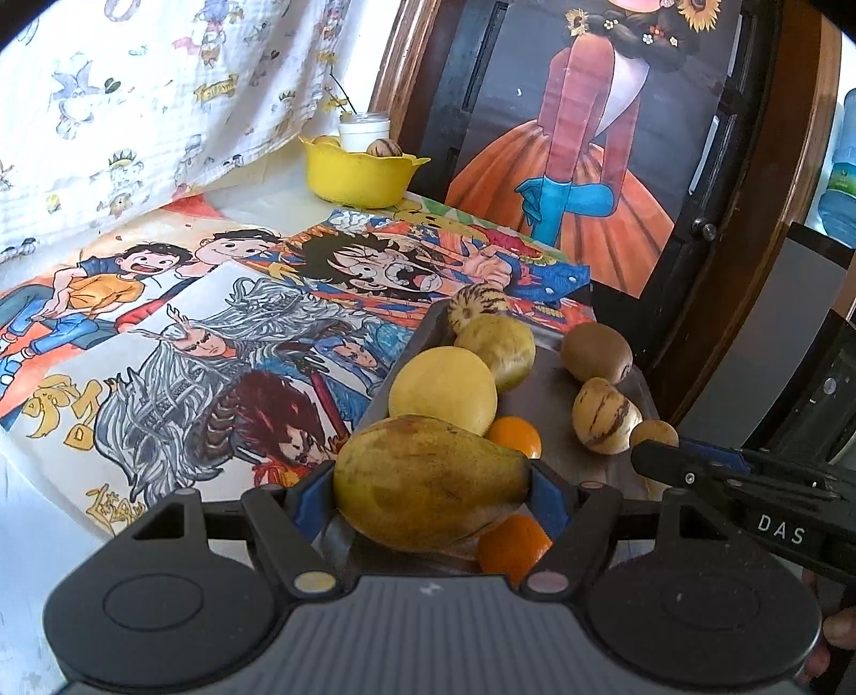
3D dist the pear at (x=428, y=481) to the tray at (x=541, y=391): 0.197 metres
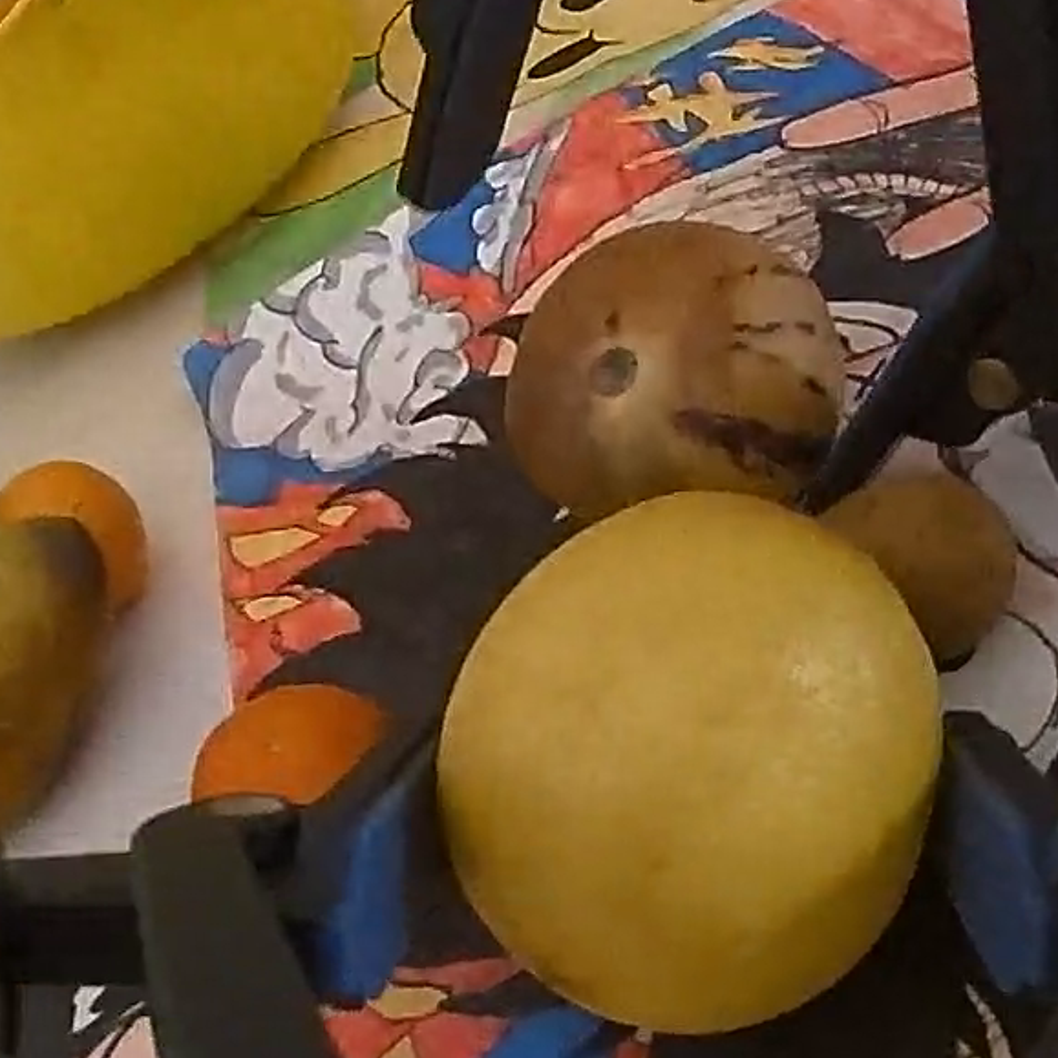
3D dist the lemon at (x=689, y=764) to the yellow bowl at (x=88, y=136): 0.245 metres
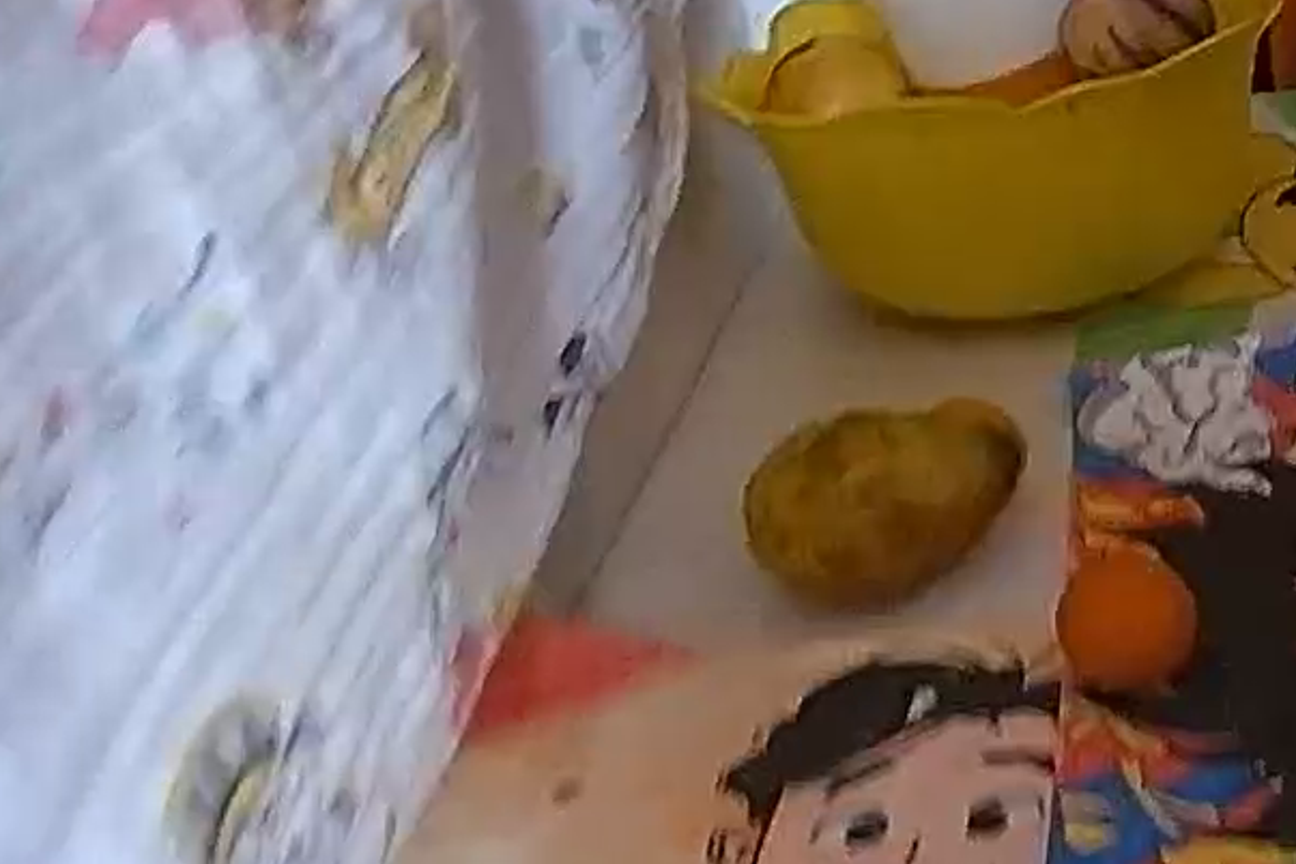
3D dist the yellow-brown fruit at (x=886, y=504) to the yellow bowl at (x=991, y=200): 0.149 metres
